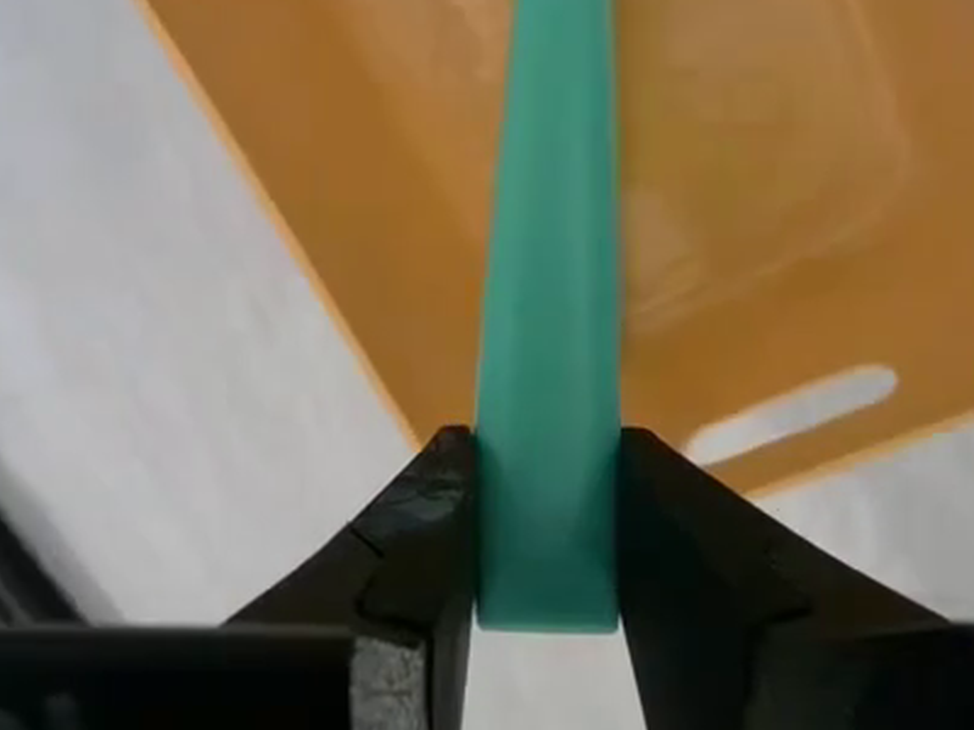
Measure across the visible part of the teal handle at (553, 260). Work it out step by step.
True span ≈ 1.7 cm
Edge pixels: (487, 259), (619, 261)
Apparent span = √((619 - 487)² + (261 - 259)²) = 132 px
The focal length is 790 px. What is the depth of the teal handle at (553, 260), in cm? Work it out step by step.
Depth = focal length × true span / apparent span = 790 × 1.7 / 132 = 10.2 cm
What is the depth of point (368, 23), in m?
0.207
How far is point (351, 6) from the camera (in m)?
0.205
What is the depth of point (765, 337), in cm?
20.5
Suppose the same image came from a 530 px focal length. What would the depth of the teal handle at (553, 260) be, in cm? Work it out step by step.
Depth = focal length × true span / apparent span = 530 × 1.7 / 132 = 6.8 cm
